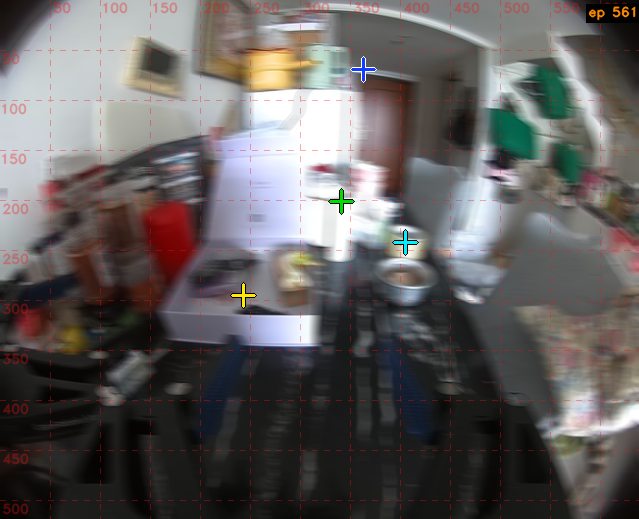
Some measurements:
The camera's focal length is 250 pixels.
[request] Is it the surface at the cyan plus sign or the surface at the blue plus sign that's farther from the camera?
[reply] The surface at the blue plus sign is farther.
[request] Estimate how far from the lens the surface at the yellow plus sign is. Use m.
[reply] Around 0.418 m.
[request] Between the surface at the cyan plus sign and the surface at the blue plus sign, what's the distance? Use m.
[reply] About 3.622 m.
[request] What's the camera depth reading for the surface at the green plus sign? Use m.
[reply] The depth is 0.473 m.
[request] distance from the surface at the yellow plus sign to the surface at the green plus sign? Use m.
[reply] I'd say 0.261 m.
